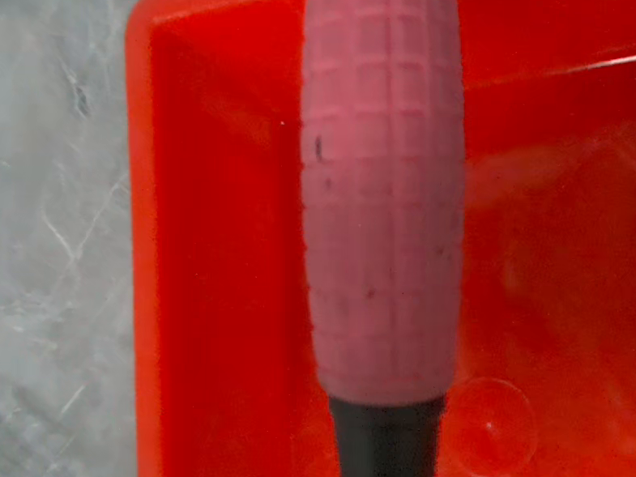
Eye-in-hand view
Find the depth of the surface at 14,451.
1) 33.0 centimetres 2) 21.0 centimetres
2
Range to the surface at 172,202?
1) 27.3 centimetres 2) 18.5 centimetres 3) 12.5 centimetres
3
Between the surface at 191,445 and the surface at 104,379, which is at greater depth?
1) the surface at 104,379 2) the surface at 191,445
1
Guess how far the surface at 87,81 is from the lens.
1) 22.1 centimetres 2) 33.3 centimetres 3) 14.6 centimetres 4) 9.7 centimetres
1
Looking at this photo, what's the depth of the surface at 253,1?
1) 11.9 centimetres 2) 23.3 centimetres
1
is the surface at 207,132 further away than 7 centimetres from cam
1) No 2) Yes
2
